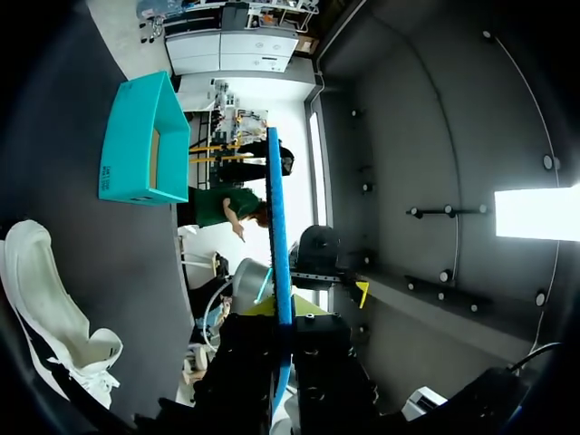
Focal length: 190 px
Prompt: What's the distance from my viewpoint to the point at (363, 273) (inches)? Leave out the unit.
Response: 119.6

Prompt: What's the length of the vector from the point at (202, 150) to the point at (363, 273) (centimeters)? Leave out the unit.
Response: 325.2

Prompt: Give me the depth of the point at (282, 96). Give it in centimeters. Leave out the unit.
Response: 318.2

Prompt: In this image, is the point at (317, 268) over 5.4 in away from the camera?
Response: yes

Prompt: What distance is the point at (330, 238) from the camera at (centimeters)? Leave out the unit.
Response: 31.3

